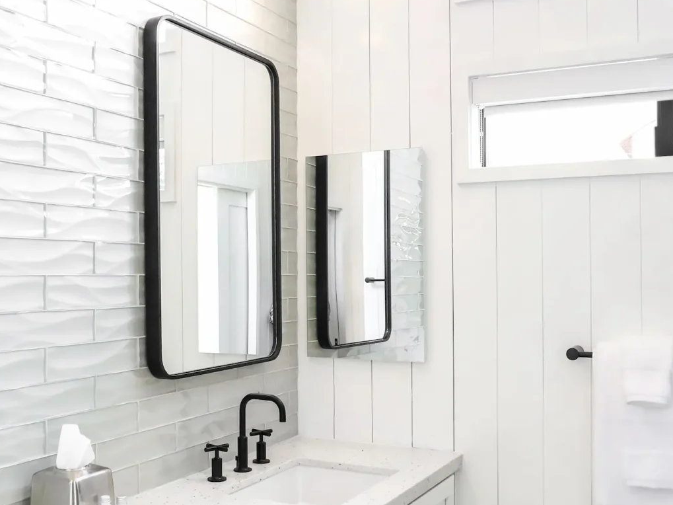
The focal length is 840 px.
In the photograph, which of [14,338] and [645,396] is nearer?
[14,338]

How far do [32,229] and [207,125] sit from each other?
678mm

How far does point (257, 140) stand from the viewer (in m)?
2.48

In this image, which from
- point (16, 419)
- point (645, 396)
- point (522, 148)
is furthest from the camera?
point (522, 148)

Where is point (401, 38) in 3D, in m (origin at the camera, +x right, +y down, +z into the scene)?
(0.19, -0.63, 2.62)

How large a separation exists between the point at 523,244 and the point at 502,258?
0.23 feet

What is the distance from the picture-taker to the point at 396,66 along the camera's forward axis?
8.62ft

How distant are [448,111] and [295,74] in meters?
0.53

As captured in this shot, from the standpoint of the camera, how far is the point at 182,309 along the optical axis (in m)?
2.09

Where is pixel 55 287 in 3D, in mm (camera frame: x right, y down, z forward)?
(-590, 75, 1729)

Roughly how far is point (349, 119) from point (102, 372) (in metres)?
1.20

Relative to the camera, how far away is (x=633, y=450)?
83.3 inches

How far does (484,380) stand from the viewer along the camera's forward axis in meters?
2.44

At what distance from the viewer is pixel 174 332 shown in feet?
6.73

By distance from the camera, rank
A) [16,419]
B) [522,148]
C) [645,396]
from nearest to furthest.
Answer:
1. [16,419]
2. [645,396]
3. [522,148]

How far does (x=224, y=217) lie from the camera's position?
2.28m

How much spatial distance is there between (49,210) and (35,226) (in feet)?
0.17

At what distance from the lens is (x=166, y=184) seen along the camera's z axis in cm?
206

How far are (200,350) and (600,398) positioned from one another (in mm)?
1047

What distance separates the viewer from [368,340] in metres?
2.57

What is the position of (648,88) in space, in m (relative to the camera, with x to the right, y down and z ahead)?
(0.82, -0.42, 2.33)

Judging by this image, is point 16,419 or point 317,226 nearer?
point 16,419
